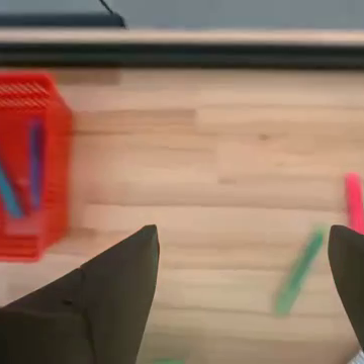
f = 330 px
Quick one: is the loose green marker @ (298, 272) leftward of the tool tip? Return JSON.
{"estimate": false}

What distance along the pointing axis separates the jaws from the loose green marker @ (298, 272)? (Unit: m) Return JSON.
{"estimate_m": 0.15}

